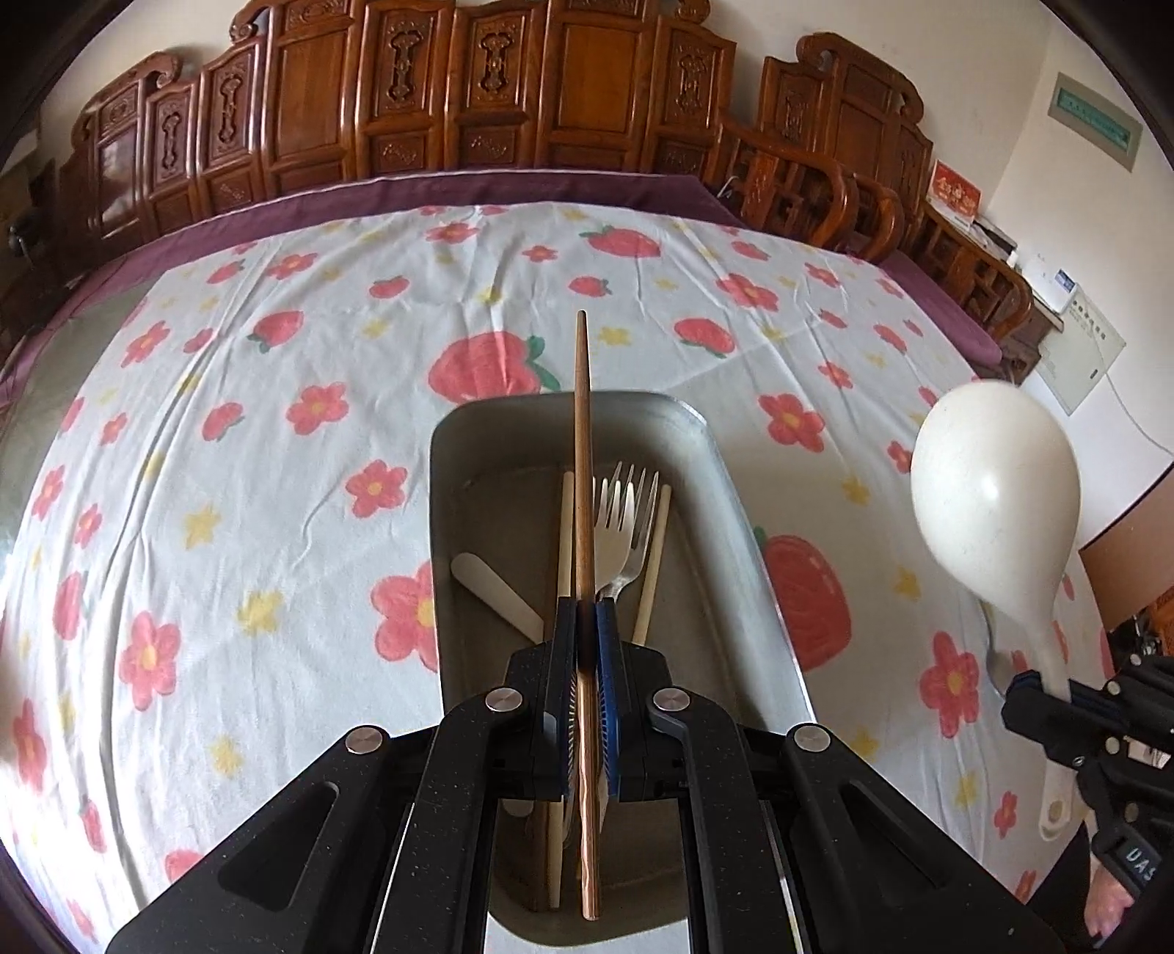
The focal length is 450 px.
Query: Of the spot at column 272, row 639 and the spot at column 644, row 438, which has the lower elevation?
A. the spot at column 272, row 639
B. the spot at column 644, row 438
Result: A. the spot at column 272, row 639
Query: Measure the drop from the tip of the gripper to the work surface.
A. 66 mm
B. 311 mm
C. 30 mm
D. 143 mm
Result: A. 66 mm
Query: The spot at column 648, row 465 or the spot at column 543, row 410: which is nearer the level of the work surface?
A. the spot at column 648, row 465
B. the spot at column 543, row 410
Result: A. the spot at column 648, row 465
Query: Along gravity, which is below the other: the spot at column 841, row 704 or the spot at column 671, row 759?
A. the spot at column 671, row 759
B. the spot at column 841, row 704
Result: B. the spot at column 841, row 704
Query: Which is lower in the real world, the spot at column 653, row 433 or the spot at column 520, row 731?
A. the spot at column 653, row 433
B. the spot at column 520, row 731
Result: A. the spot at column 653, row 433
